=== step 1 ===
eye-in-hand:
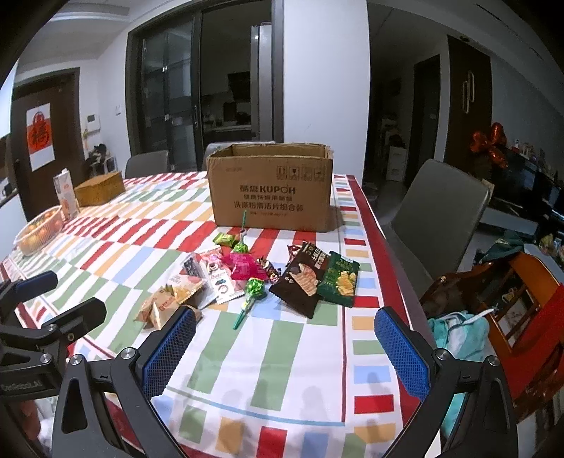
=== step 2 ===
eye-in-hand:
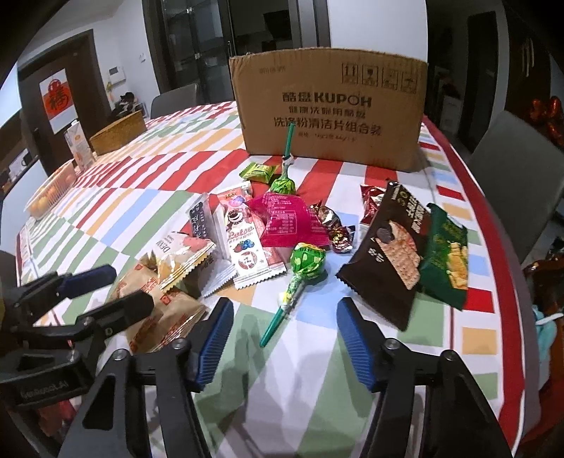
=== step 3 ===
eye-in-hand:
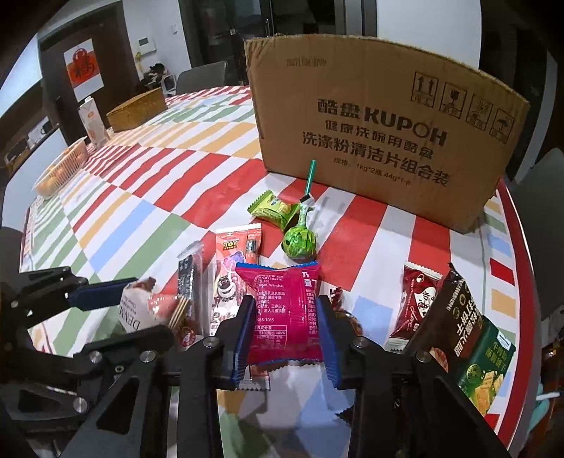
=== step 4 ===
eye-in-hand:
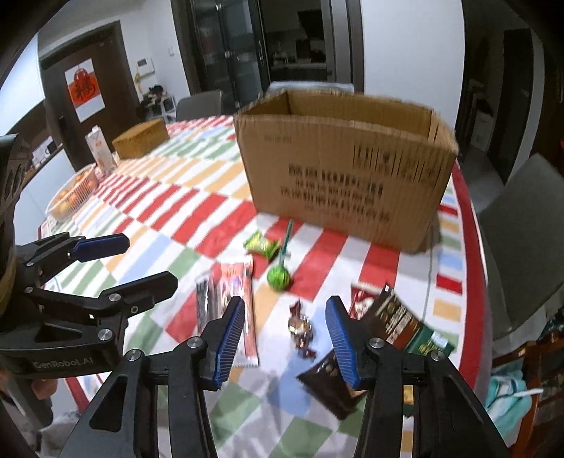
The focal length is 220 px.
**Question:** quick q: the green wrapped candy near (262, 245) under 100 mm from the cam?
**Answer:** no

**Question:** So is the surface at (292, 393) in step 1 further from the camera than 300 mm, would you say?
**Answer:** no

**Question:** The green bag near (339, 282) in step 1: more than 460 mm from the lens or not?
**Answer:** no

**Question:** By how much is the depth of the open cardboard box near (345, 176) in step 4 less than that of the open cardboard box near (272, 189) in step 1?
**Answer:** 178 mm

